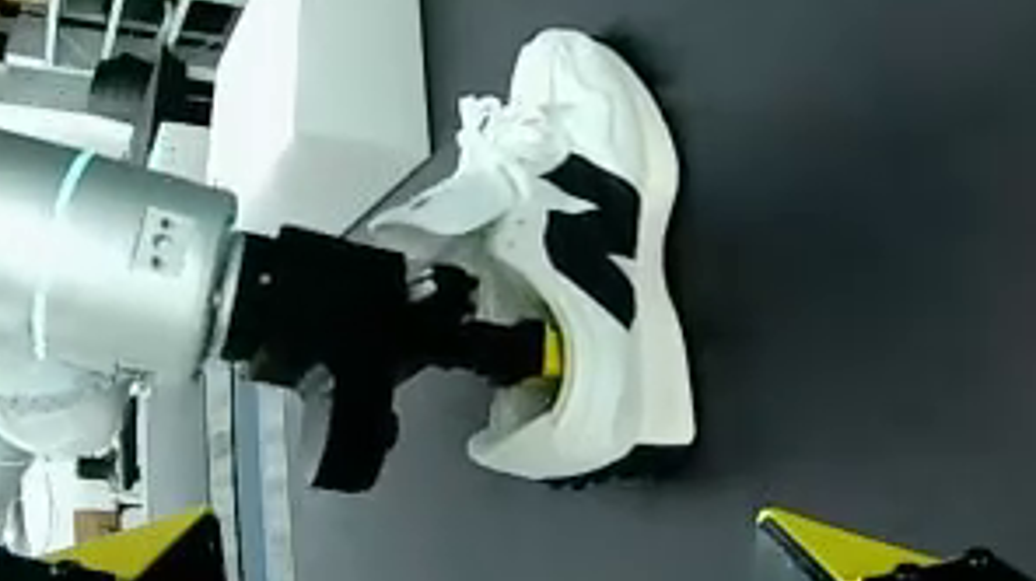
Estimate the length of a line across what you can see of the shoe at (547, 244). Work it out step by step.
Actual span ~ 22.8 cm
Endpoints: (482, 99), (641, 450)
Span in pixels = sqrt((641 - 482)**2 + (450 - 99)**2) = 385 px
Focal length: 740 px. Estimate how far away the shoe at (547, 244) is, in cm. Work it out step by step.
Distance from the camera = focal length * actual span / span in pixels = 740 * 22.8 / 385 = 43.8 cm
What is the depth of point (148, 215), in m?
0.288
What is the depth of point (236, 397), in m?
1.342
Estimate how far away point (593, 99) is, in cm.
43.5
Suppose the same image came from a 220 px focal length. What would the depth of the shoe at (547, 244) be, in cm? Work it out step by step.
Distance from the camera = focal length * actual span / span in pixels = 220 * 22.8 / 385 = 13.0 cm
